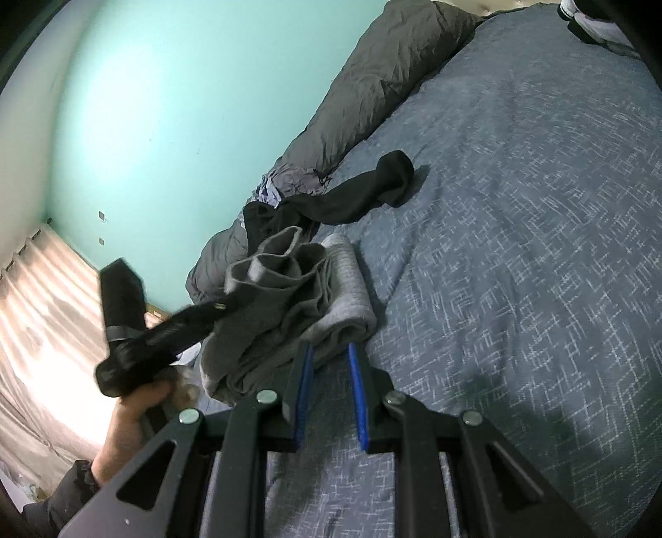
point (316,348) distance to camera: 26.6 cm
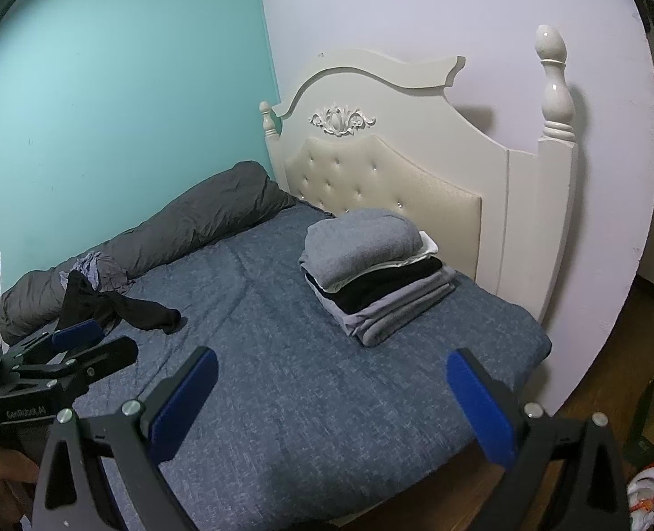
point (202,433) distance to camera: 42.3 cm
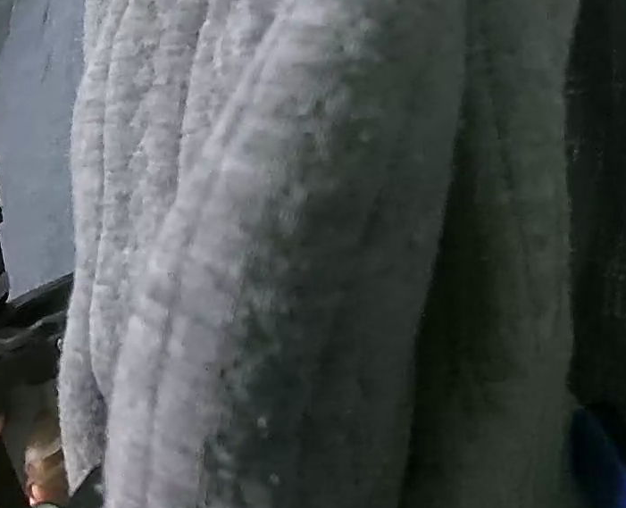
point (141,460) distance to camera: 6.5 cm
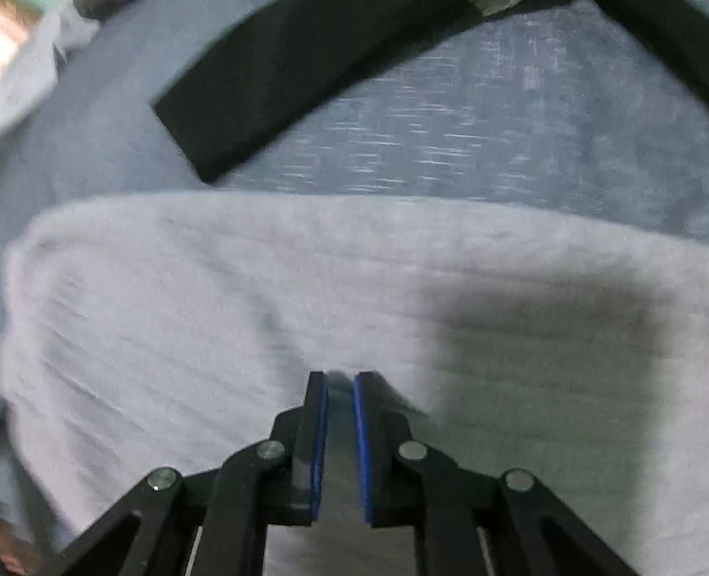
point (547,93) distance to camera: 15.3 cm
